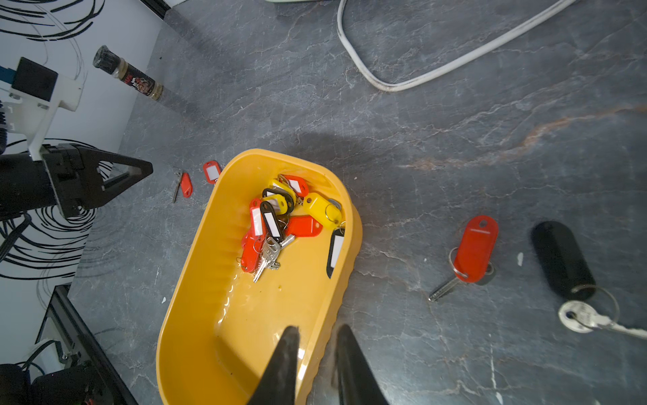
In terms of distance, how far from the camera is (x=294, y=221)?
10.14 inches

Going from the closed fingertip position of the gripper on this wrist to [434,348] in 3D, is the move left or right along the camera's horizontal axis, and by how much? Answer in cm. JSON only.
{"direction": "right", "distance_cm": 9.1}

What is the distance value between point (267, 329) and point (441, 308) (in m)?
0.177

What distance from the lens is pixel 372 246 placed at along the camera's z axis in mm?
215

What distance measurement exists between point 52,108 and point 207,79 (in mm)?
241

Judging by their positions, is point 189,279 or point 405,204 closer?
point 405,204

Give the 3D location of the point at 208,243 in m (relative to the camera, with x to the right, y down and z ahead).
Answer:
(-0.123, 0.044, 0.256)

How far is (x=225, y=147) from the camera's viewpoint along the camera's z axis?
35.6cm

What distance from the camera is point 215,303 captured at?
0.279m

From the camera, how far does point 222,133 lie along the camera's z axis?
14.46 inches

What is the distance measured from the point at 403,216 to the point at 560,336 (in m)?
0.121

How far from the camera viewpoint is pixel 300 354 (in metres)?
0.221

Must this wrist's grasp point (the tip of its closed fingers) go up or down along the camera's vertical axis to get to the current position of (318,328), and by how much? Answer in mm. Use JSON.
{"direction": "down", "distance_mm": 33}

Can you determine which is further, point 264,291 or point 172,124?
point 172,124

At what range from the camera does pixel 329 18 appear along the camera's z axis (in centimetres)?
30.6

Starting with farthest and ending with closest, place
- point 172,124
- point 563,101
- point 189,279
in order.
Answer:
point 172,124, point 189,279, point 563,101

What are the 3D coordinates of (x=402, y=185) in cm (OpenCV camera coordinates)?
(8.1, -1.4, 21.4)

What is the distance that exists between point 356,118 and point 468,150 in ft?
0.375

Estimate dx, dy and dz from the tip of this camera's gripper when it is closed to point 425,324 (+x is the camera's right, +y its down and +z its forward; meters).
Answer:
(0.087, 0.042, 0.087)

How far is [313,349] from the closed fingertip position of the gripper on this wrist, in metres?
0.083

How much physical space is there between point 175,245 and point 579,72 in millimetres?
492

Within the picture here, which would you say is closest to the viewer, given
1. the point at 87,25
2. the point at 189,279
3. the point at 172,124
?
the point at 189,279

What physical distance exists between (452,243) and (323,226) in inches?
4.61

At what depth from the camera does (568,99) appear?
0.169 metres

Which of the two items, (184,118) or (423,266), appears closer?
(423,266)

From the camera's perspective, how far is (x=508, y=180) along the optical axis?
6.94 inches

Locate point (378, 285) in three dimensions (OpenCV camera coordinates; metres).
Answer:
(0.056, 0.071, 0.206)
